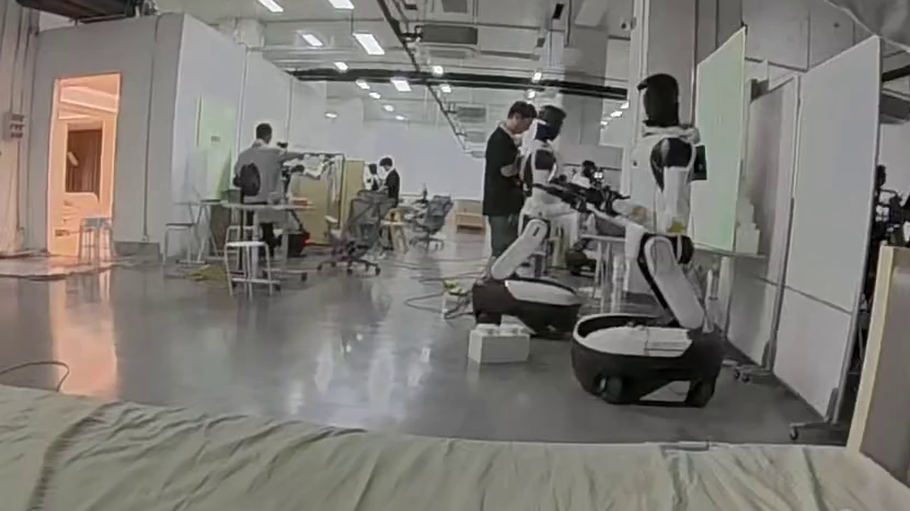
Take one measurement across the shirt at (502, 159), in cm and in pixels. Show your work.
True size ≈ 69.5 cm
Edges: (502, 125), (502, 216)
Apparent size = 216 − 125 = 91 px
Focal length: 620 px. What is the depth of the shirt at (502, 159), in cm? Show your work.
Distance from the camera = focal length × true size ÷ apparent size = 620 × 69.5 ÷ 91 = 473.5 cm
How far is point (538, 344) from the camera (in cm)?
391.6
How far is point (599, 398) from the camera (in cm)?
287.1
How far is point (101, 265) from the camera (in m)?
5.949
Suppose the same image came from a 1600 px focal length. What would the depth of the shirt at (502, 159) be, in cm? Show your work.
Distance from the camera = focal length × true size ÷ apparent size = 1600 × 69.5 ÷ 91 = 1222.0 cm
